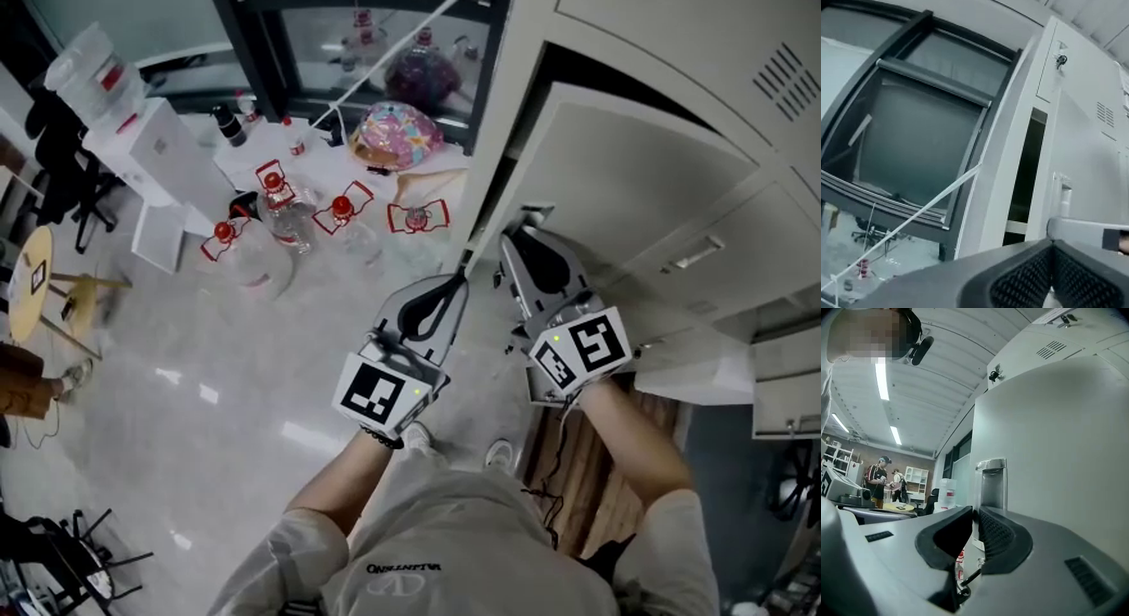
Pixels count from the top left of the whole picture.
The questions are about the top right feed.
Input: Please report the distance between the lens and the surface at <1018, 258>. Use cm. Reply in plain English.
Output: 7.6 centimeters, roughly.
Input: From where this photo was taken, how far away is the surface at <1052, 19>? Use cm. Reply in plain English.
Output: The camera is 44.8 centimeters from the surface at <1052, 19>.
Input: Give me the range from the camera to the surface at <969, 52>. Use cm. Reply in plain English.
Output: About 145.7 centimeters.
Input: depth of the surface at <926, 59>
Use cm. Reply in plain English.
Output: 138.3 centimeters, roughly.
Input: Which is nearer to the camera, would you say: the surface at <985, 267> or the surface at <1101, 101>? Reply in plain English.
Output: Should be the surface at <985, 267>.
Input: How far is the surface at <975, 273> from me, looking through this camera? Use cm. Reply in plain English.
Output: It's about 6.8 centimeters away.
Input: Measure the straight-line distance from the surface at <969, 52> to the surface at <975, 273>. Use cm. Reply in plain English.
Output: It's about 169.9 centimeters.
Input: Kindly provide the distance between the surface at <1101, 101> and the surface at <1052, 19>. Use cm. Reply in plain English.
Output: About 36.2 centimeters, straight-line.
